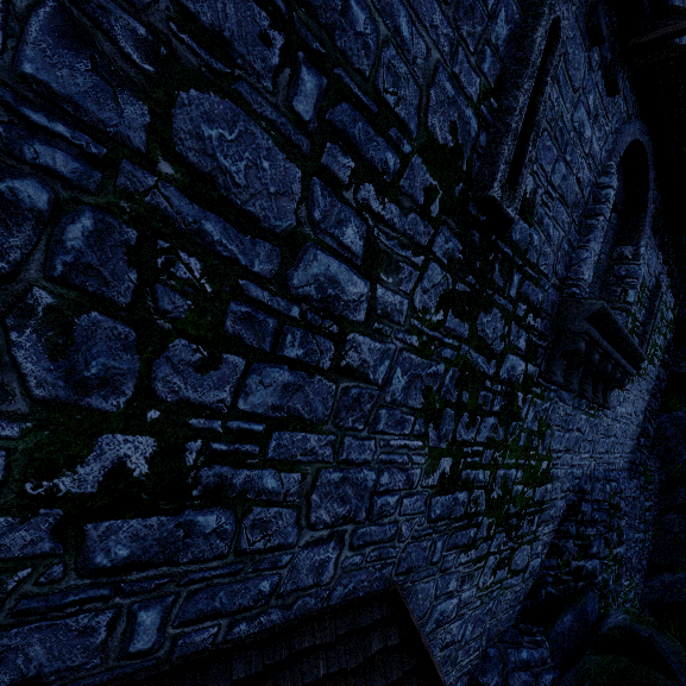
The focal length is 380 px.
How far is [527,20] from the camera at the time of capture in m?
3.95

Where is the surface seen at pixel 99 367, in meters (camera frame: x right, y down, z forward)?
(-1.27, 0.13, 1.99)

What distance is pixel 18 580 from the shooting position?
191 centimetres

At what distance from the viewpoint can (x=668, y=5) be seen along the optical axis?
552cm

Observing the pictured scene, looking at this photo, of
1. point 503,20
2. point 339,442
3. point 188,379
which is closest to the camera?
point 188,379

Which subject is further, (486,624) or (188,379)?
(486,624)

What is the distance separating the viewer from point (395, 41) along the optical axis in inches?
114

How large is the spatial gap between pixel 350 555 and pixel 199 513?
5.83ft

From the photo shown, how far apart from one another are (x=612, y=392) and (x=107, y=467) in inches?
425

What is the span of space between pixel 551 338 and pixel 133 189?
6022 mm

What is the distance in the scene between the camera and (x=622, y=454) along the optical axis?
11545mm

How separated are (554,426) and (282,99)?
6.90 metres

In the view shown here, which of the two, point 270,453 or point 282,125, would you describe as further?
point 270,453

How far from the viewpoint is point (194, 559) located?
100 inches

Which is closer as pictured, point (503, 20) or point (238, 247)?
point (238, 247)

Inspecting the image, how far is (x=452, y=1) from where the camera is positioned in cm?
323

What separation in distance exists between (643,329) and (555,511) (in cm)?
584

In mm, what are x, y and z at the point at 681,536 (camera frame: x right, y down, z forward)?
(13014, 7450, 14379)

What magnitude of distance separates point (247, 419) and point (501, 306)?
3.52 metres

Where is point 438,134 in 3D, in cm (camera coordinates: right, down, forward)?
(85, -185, 341)

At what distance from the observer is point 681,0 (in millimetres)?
6074

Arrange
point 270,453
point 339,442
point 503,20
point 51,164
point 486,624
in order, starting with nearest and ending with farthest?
point 51,164 → point 270,453 → point 339,442 → point 503,20 → point 486,624

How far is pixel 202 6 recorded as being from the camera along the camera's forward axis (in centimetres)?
202
